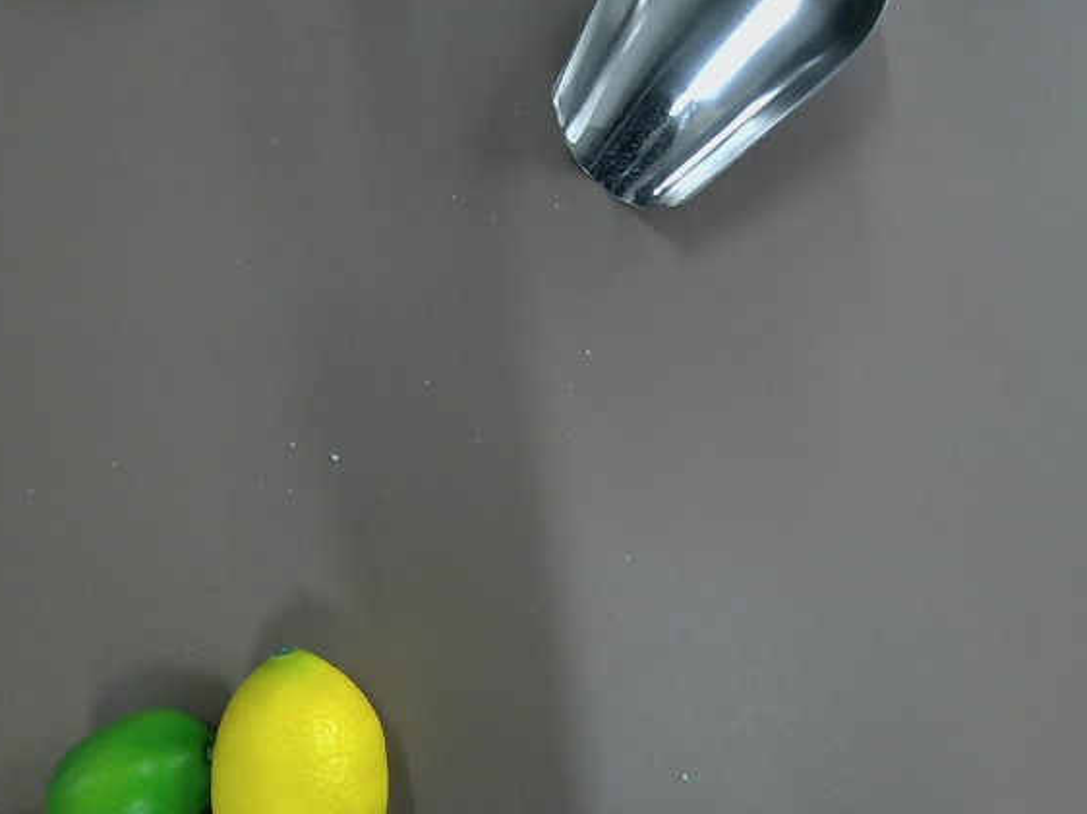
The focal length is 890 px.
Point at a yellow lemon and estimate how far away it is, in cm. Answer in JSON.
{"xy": [302, 737], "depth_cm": 33.4}
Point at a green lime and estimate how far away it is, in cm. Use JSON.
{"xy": [142, 764], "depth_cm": 35.2}
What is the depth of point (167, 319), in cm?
39.2
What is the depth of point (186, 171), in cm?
39.2
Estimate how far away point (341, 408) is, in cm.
38.5
